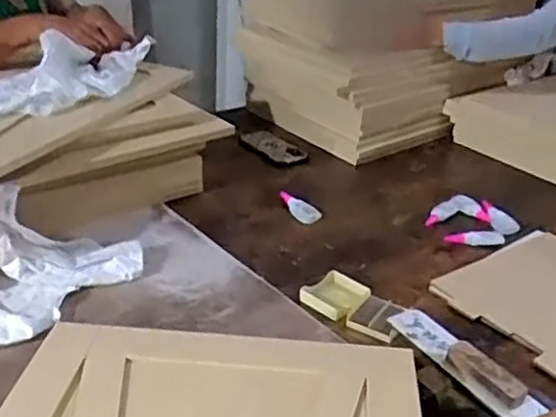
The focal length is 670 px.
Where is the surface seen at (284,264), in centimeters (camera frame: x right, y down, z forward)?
(1.1, 8.9, 105.8)

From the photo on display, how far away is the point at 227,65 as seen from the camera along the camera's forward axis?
9.509ft

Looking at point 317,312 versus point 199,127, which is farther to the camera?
point 199,127

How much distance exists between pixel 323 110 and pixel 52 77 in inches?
20.89

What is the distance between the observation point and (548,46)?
151.4 centimetres

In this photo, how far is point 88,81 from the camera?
1.189 m

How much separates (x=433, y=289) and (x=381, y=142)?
0.490 m

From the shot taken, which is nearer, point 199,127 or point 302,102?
point 199,127

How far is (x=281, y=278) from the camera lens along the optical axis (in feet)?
3.420

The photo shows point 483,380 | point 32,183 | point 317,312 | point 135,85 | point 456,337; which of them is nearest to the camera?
point 483,380

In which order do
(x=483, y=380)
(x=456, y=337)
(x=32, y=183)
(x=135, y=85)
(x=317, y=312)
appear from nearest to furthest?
(x=483, y=380) → (x=456, y=337) → (x=317, y=312) → (x=32, y=183) → (x=135, y=85)

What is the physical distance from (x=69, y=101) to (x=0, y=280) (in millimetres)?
341

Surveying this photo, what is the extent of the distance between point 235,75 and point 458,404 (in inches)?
92.40

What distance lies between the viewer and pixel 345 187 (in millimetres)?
1361

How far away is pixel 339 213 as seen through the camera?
1.245 meters

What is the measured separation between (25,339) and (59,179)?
394 millimetres

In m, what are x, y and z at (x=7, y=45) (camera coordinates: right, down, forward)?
(-0.502, -0.302, 1.262)

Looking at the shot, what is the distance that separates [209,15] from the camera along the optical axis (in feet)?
8.908

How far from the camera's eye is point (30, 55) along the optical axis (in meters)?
1.271

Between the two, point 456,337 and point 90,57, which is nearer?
point 456,337

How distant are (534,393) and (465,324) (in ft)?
0.643

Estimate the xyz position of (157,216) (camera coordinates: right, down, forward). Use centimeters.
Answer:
(-20.2, 1.4, 112.6)

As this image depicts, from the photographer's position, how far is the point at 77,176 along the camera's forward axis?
1.171 metres
